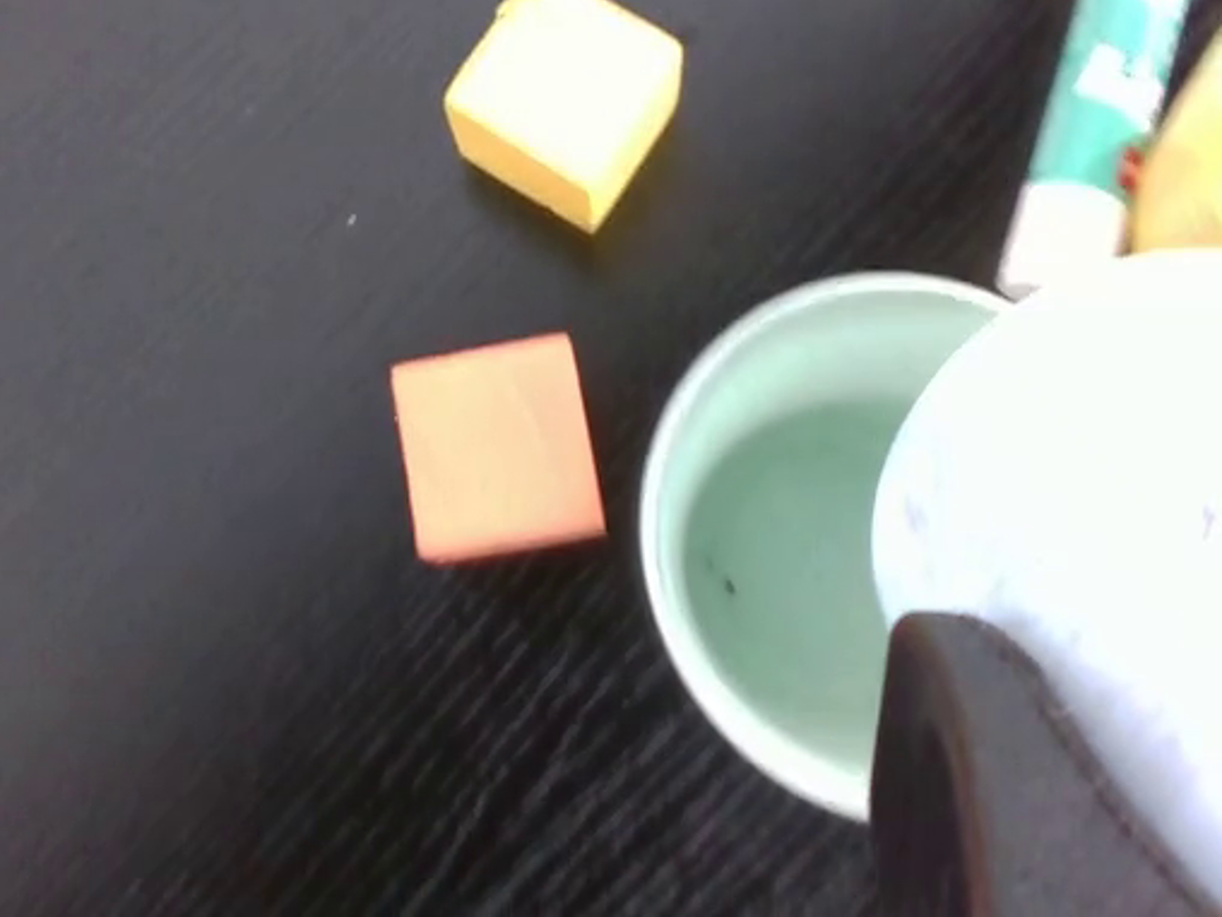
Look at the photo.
Q1. Would a 0.08m slot accommodate the orange block at (499, 448) widthwise?
A1. yes

Q2. If you measured straight from the yellow block at (566, 90) to the orange block at (499, 448) with a ruler, what would you get? Round it.
A2. 0.08m

